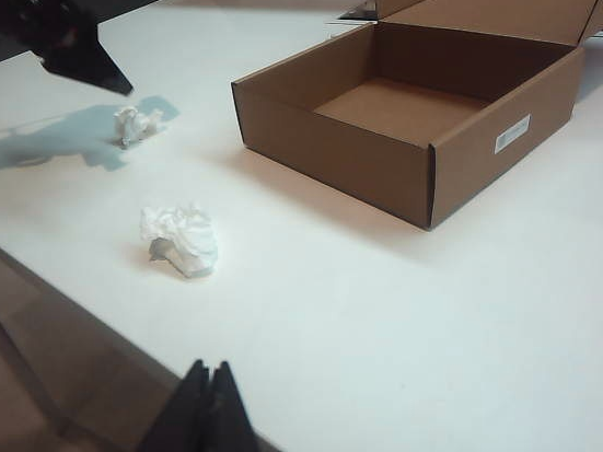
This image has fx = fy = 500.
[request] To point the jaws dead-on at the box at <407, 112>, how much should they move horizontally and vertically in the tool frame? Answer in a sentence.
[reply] The gripper should go 0.14 metres to the right and 0.10 metres down.
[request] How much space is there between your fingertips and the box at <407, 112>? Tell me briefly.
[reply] Estimated at 0.41 metres.
